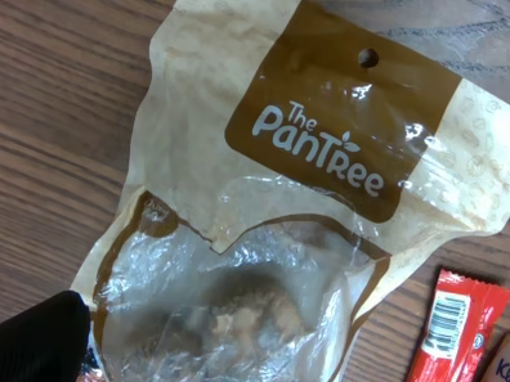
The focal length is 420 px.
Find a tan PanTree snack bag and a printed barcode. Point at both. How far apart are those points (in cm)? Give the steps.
Tan PanTree snack bag: at (327, 156), depth: about 15.4 cm
Printed barcode: at (450, 308), depth: about 18.9 cm
Difference in the image plane: about 8.9 cm
Depth difference = 18.9 - 15.4 = 3.5 cm
Distance = sqrt(difference in the image plane^2 + depth difference^2) = sqrt(8.9^2 + 3.5^2) = 9.6 cm
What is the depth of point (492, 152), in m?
0.16
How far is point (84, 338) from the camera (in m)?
0.08
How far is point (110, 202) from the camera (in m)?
0.19
